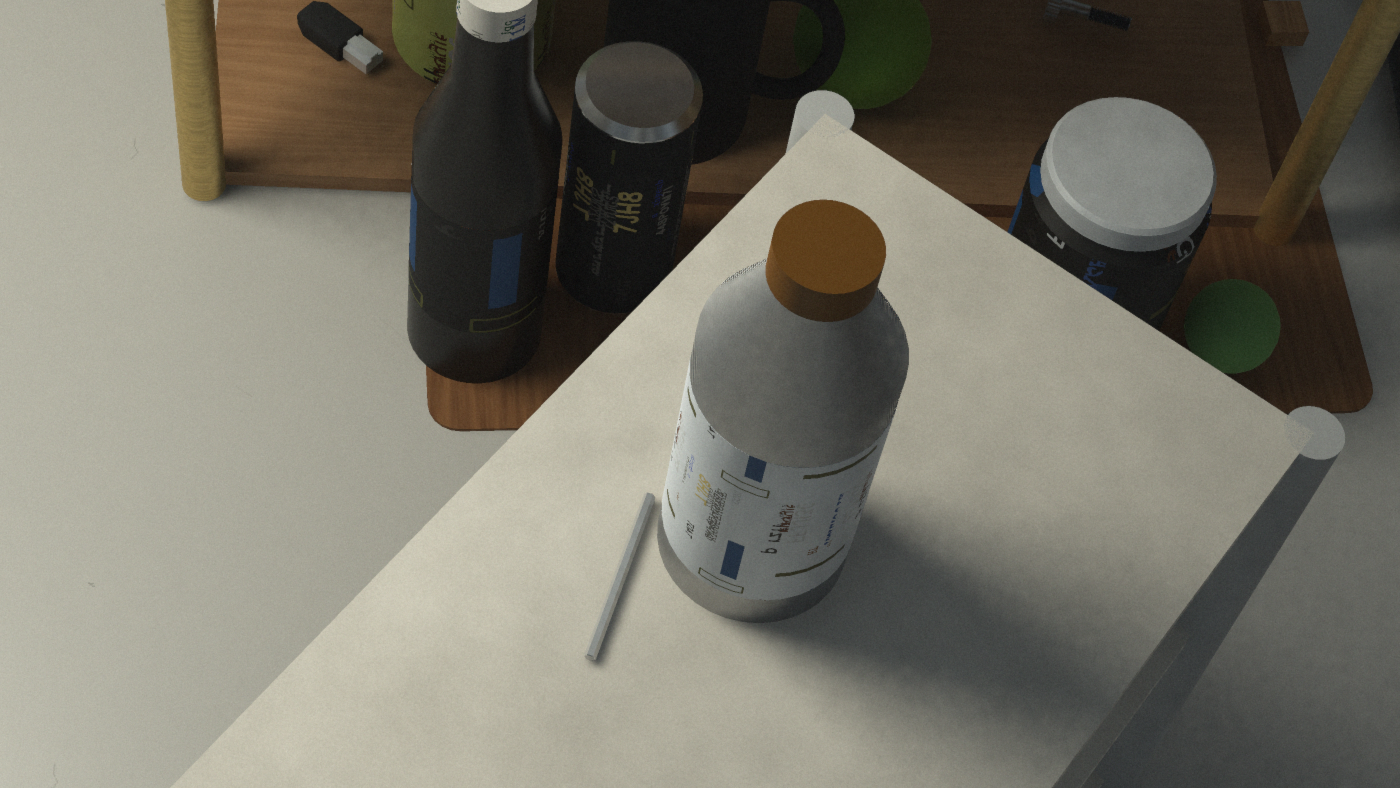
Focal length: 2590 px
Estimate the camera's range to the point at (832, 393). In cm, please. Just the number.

69.0

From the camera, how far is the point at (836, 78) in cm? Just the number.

119.6

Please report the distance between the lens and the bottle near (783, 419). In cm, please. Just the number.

69.3

